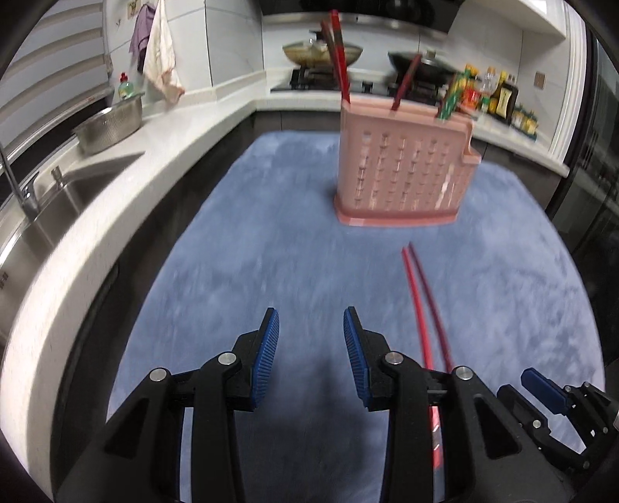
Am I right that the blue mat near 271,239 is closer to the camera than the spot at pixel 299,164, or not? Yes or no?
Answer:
Yes.
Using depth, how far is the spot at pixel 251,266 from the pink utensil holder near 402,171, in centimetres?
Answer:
20.1
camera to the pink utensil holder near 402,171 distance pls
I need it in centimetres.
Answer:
24.2
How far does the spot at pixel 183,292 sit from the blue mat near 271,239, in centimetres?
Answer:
12.3
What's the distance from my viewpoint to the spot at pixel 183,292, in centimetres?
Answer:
23.5
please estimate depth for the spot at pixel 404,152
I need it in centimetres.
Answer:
22.4
